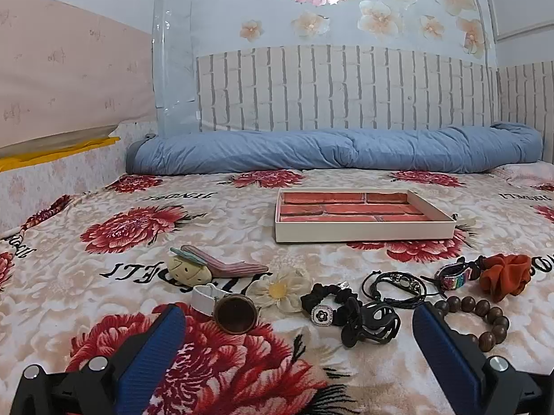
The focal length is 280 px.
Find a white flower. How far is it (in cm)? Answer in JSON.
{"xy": [281, 290], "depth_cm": 30.6}
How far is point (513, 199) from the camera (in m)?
0.679
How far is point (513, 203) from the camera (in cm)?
64.6
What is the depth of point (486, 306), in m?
0.251
